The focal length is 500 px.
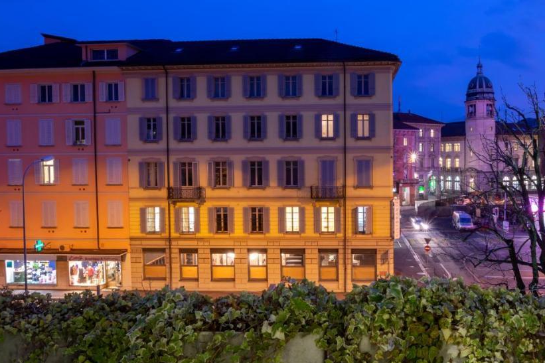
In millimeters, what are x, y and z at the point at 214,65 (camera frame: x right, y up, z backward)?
(-3061, 6205, -27798)

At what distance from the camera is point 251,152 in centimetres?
2777

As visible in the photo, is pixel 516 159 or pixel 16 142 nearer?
pixel 516 159

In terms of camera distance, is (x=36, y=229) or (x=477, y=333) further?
(x=36, y=229)

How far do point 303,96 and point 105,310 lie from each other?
81.9ft

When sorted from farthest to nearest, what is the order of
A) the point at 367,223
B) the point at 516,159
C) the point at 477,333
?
the point at 367,223
the point at 516,159
the point at 477,333

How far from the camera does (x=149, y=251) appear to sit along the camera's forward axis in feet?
91.9

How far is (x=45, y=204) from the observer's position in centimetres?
2935

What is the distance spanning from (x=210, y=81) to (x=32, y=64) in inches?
400

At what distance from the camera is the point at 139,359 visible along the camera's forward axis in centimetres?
263

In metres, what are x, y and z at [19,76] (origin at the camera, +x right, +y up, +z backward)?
(-13.93, 5.76, -29.79)

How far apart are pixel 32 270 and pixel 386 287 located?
2899cm

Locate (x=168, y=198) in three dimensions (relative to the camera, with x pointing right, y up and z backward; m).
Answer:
(-5.54, -0.93, -27.77)

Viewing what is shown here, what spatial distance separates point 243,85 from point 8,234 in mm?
15546

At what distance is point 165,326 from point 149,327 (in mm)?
82

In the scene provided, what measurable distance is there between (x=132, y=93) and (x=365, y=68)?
12.8 metres

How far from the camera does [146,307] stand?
9.90 feet

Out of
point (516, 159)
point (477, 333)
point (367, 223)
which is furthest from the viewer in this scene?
point (367, 223)

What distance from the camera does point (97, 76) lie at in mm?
29058

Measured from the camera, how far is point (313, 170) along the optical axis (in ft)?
88.5

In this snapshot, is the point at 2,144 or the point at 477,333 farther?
the point at 2,144

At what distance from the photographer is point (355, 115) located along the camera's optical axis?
87.3 ft

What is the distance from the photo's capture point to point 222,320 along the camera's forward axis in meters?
2.68
